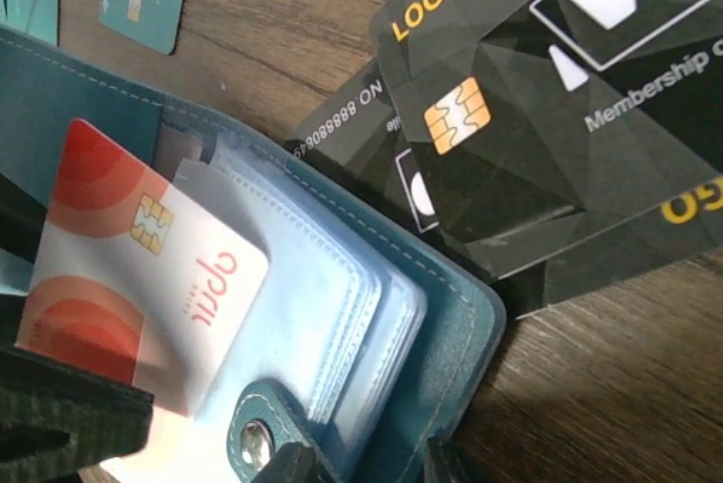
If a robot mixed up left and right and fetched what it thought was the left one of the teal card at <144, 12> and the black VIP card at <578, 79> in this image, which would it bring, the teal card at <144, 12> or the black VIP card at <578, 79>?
the black VIP card
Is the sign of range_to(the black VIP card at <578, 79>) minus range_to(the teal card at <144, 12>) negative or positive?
negative
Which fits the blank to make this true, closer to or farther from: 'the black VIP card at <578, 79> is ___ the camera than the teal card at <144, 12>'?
closer to
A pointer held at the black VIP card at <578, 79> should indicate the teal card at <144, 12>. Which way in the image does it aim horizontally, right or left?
left
